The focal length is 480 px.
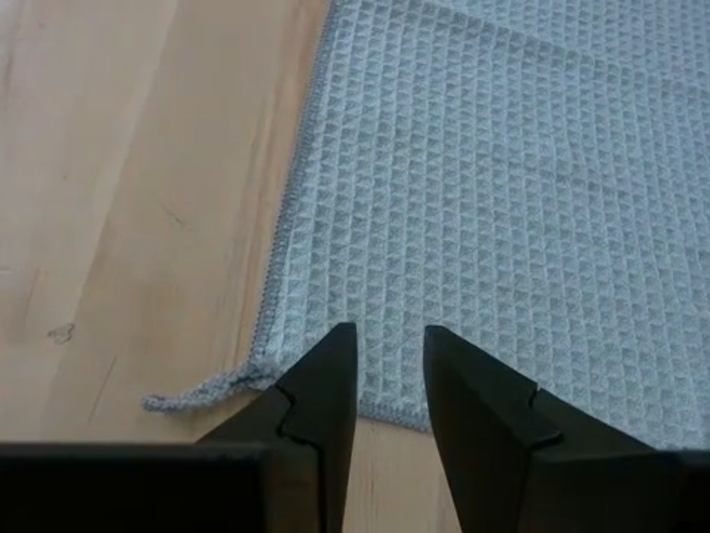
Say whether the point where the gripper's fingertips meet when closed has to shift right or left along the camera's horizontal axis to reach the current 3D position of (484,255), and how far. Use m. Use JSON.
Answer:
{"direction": "right", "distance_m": 0.045}

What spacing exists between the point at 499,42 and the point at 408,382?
0.185 m

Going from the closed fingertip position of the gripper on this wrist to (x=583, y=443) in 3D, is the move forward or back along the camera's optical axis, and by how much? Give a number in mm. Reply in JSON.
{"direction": "back", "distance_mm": 52}

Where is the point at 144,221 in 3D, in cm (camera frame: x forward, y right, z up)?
(18.4, -8.2, 1.7)

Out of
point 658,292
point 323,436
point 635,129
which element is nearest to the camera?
point 323,436

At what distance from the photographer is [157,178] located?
0.630 ft

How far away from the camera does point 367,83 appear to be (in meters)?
0.226

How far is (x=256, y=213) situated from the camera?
0.193 m

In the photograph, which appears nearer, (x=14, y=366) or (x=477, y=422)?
(x=477, y=422)

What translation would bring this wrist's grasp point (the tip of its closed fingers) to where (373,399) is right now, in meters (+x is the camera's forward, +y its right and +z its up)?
(0.063, -0.003, -0.027)

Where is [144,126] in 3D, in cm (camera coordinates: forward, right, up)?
(20.0, -8.8, 5.9)

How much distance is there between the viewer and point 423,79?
0.233 metres

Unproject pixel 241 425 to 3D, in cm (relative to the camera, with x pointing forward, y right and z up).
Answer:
(6.3, -1.5, -2.1)

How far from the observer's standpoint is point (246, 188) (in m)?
0.197

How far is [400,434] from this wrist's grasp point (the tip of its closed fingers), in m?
0.073

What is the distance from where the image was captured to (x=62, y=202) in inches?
7.15

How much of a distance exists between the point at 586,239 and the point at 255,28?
0.599 feet

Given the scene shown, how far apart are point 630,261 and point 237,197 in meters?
0.174

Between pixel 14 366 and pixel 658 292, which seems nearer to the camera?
pixel 14 366

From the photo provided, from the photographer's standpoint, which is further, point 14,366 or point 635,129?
point 635,129

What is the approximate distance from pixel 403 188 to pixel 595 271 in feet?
0.299

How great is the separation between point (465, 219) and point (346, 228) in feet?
0.171

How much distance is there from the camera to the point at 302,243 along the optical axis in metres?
0.190

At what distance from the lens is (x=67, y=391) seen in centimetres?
15.8

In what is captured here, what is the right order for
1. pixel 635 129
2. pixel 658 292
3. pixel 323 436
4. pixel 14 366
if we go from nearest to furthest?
pixel 323 436 < pixel 14 366 < pixel 658 292 < pixel 635 129

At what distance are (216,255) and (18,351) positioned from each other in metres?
0.073

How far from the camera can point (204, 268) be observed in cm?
18.1
